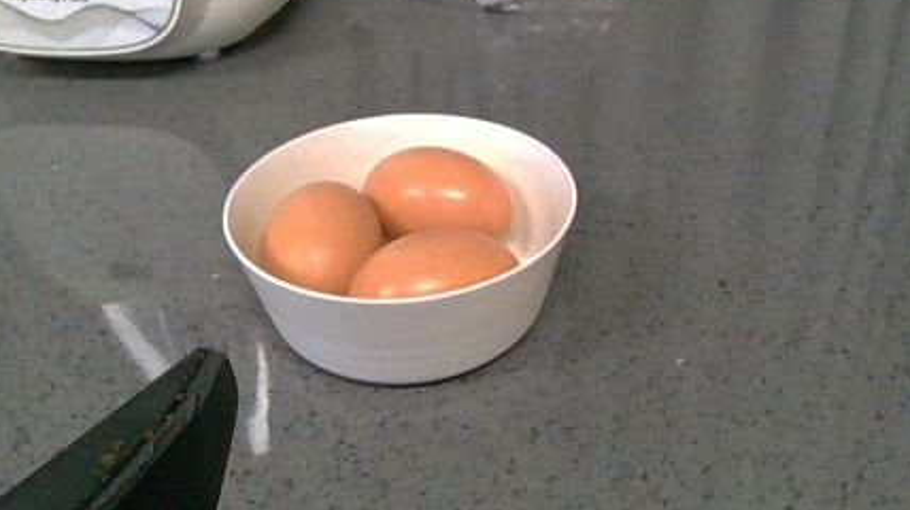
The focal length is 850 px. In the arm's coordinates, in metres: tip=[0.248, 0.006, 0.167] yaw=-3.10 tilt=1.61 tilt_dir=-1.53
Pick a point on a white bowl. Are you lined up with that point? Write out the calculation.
White bowl: at (402, 324)
Spot straight below the gripper: below the picture
Offset right in the picture ≈ -0.037 m
Offset up in the picture ≈ 0.117 m
Picture right, in the arm's axes = (cos(yaw), sin(yaw)) = (cos(-3.10), sin(-3.10)) = (-0.999, -0.042)
Picture up, in the arm's axes = (-sin(yaw), cos(yaw)) = (0.042, -0.999)
Move = offset right × picture right + offset up × picture up = -0.037 × (-0.999, -0.042) + 0.117 × (0.042, -0.999) = (0.042, -0.115) m
Target = tip + move = (0.248, 0.006) + (0.042, -0.115) = (0.290, -0.109) m
Length of the move = √(0.042² + (-0.115)²) = 0.122 m
Lined up (within 0.02 m)? 0.122 ≥ 0.02, so no
